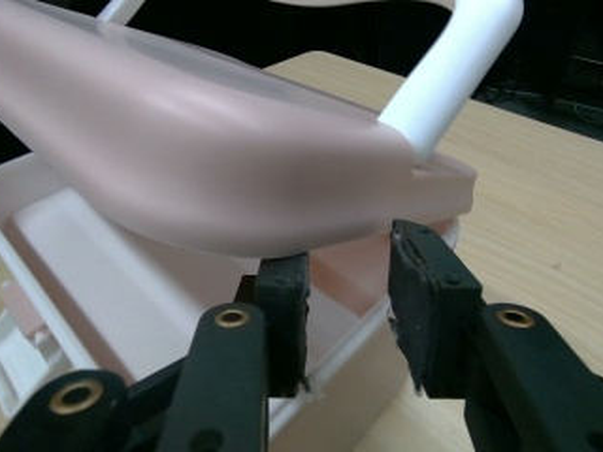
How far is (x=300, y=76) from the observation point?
627 mm

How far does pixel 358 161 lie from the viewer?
0.295ft

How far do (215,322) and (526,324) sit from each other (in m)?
0.052

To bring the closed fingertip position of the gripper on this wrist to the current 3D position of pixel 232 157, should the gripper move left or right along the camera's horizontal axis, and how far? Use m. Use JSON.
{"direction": "left", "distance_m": 0.024}

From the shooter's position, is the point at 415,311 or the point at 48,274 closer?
the point at 415,311

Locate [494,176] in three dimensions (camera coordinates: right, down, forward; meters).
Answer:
(0.200, -0.052, 0.417)

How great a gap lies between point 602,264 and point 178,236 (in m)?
0.362

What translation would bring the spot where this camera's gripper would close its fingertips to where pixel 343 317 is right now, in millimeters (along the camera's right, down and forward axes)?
(11, 42, 104)

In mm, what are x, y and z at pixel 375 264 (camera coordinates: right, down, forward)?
(42, 22, 230)

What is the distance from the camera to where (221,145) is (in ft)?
0.242

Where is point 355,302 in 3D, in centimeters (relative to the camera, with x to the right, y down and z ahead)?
(2.9, 4.1, 22.1)

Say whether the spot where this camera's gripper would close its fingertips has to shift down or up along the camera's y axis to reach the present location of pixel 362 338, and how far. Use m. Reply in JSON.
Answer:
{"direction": "down", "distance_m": 0.030}

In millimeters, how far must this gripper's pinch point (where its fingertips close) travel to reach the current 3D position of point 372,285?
119

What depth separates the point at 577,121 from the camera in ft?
5.517

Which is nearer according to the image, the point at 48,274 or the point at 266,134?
the point at 266,134

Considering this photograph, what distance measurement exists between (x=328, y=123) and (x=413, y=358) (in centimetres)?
5.1

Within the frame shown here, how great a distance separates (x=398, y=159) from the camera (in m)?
0.103

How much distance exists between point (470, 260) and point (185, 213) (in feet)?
0.998

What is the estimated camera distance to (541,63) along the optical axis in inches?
69.57

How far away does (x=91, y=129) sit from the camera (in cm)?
8.9

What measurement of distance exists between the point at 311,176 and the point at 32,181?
0.249 meters

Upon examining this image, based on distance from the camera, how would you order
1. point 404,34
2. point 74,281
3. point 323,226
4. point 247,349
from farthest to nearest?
point 404,34, point 74,281, point 323,226, point 247,349

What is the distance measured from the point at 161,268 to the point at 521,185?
350 mm

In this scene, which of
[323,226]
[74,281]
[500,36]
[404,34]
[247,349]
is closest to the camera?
[247,349]

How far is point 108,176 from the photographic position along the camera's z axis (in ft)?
0.283

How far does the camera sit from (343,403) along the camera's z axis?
172mm

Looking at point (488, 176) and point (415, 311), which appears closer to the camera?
point (415, 311)
